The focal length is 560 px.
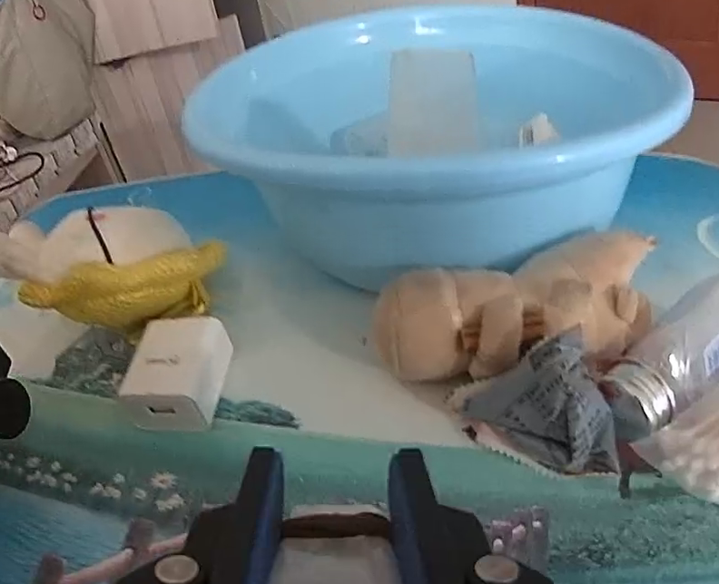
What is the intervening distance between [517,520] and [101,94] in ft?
3.717

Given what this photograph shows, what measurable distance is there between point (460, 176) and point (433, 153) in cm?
3.1

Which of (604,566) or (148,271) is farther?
(148,271)

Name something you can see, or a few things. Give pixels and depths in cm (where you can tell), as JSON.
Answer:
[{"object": "grey sachet", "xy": [553, 414], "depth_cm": 17.1}, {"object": "clear bottle", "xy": [689, 360]}, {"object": "white charger", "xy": [176, 374], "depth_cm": 21.6}, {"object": "light blue basin", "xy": [435, 197]}, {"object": "tan plush", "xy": [507, 306], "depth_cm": 19.4}]

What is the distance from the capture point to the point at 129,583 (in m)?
0.068

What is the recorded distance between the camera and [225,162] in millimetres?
202

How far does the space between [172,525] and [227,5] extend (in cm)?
137.8

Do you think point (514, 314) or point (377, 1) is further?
point (377, 1)

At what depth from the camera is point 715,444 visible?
15.2 centimetres

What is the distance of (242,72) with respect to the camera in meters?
0.306

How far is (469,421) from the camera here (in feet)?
0.680

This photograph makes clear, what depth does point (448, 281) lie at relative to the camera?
204 millimetres

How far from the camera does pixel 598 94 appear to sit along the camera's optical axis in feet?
0.959

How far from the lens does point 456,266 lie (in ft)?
0.731

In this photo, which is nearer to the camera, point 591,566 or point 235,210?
point 591,566

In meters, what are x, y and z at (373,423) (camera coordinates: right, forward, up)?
(0.006, 0.215, -0.051)

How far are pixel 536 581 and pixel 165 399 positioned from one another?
0.174 m

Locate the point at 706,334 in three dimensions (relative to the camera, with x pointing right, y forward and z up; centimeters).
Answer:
(13.2, 18.1, -1.4)
